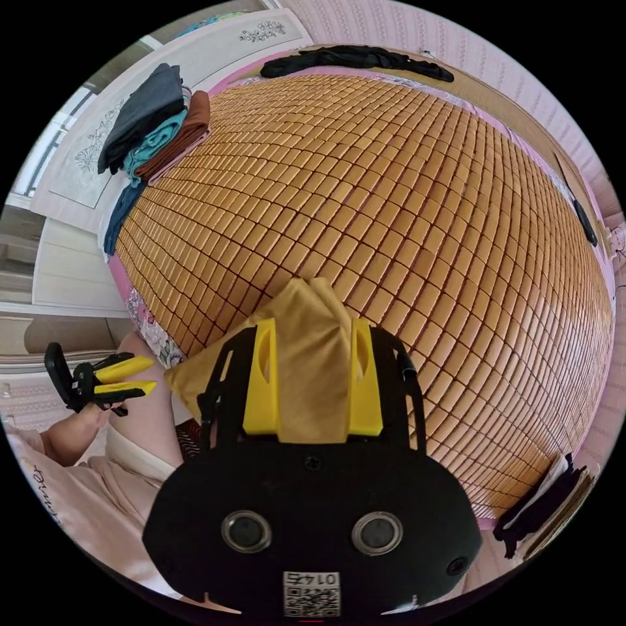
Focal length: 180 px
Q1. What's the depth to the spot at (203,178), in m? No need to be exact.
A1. ~0.28 m

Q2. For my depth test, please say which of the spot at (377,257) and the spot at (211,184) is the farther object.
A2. the spot at (211,184)

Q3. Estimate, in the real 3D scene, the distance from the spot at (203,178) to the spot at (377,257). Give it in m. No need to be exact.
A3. ~0.40 m

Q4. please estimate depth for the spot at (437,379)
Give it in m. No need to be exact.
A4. ~0.19 m

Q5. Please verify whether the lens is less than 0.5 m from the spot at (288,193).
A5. yes

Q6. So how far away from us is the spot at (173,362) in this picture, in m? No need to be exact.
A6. ~0.27 m

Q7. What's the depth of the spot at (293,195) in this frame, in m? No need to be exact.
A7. ~0.23 m

